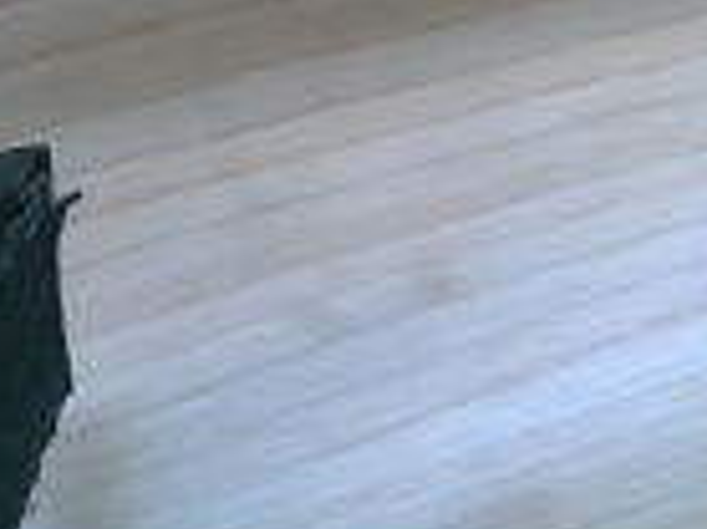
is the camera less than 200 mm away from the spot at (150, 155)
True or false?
True
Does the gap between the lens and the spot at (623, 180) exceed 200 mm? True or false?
False
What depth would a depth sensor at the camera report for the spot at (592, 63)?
The spot at (592, 63) sits about 165 mm away.
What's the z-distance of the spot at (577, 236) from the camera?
152 mm.
